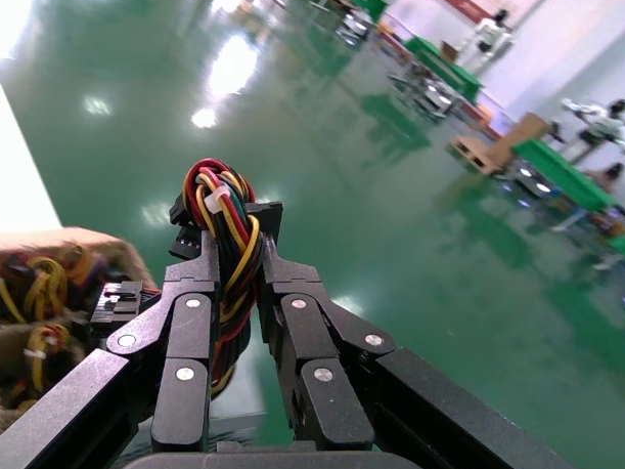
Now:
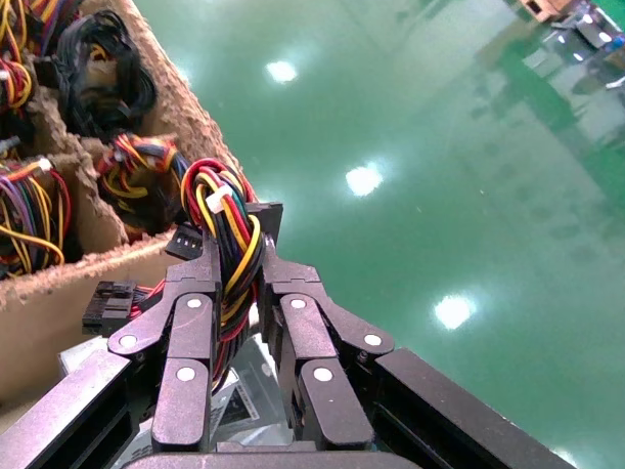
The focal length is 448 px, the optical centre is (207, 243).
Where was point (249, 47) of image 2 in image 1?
hidden
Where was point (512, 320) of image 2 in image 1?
hidden
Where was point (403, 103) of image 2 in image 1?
[375, 245]
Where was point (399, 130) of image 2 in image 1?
[373, 270]
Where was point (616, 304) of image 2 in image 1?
[603, 441]
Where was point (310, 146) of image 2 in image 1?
hidden
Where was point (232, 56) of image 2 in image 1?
hidden
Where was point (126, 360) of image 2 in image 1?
on the gripper
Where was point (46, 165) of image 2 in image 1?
hidden
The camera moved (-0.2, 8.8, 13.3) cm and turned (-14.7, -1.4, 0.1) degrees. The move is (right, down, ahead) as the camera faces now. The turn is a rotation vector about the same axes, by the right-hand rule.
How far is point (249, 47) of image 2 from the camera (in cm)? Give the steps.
Same point in image 1: hidden, so can't triangulate
Depth by eye ≈ 207.6 cm
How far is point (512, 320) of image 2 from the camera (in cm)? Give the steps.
Same point in image 1: hidden, so can't triangulate
Depth by eye ≈ 171.9 cm
